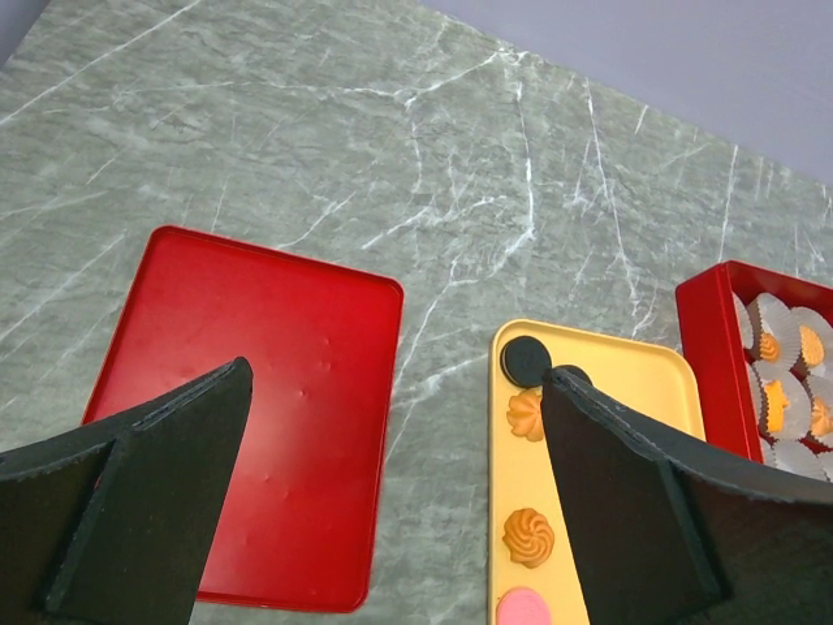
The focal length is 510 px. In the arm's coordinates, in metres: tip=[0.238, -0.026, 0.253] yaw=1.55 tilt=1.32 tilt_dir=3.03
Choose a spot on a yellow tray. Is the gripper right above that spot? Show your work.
Yellow tray: pixel (646, 376)
Where the gripper would land: (290, 471)
Offset right in the picture ≈ 0.323 m
Offset up in the picture ≈ 0.105 m
Picture right, in the arm's axes = (cos(yaw), sin(yaw)) = (cos(1.55), sin(1.55)) = (0.021, 1.000)
Picture up, in the arm's axes = (-sin(yaw), cos(yaw)) = (-1.000, 0.021)
Move = offset right * picture right + offset up * picture up = 0.323 * (0.021, 1.000) + 0.105 * (-1.000, 0.021) = (-0.098, 0.325) m
New position = tip + move = (0.238, -0.026) + (-0.098, 0.325) = (0.140, 0.299) m
Length of the move = sqrt((-0.098)^2 + 0.325^2) = 0.339 m
Lined up (within 0.02 m)? 0.339 >= 0.02, so no
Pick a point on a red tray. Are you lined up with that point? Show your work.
Red tray: pixel (314, 324)
Where the gripper would land: (290, 471)
Offset right in the picture ≈ 0.006 m
Offset up in the picture ≈ 0.112 m
Picture right, in the arm's axes = (cos(yaw), sin(yaw)) = (cos(1.55), sin(1.55)) = (0.021, 1.000)
Picture up, in the arm's axes = (-sin(yaw), cos(yaw)) = (-1.000, 0.021)
Move = offset right * picture right + offset up * picture up = 0.006 * (0.021, 1.000) + 0.112 * (-1.000, 0.021) = (-0.112, 0.008) m
New position = tip + move = (0.238, -0.026) + (-0.112, 0.008) = (0.126, -0.018) m
Length of the move = sqrt((-0.112)^2 + 0.008^2) = 0.112 m
Lined up (within 0.02 m)? 0.112 >= 0.02, so no
